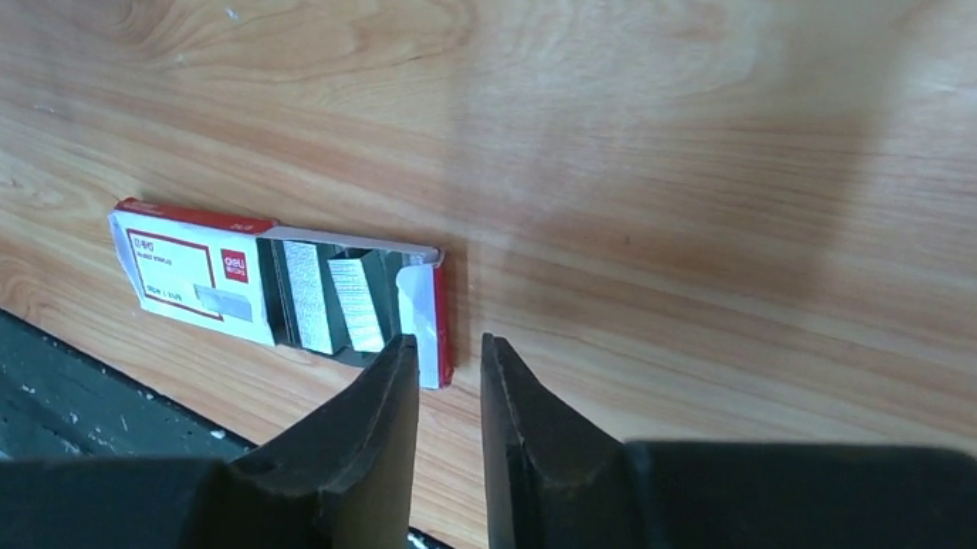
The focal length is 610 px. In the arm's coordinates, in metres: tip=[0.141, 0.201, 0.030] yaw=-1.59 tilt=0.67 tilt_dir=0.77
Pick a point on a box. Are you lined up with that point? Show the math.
Box: at (193, 271)
Spot straight below the gripper: (447, 328)
Gap right in the picture ~ -0.091 m
Gap up in the picture ~ -0.001 m
Picture right, in the arm's axes = (cos(yaw), sin(yaw)) = (cos(-1.59), sin(-1.59)) = (-0.019, -1.000)
Picture up, in the arm's axes = (-sin(yaw), cos(yaw)) = (1.000, -0.019)
Move = gap right * picture right + gap up * picture up = -0.091 * (-0.019, -1.000) + (-0.001) * (1.000, -0.019) = (0.001, 0.091) m
New position = tip + move = (0.141, 0.201) + (0.001, 0.091) = (0.142, 0.292) m
Distance to move = sqrt(0.001**2 + 0.091**2) = 0.091 m
Lined up (within 0.02 m)? 0.091 >= 0.02, so no
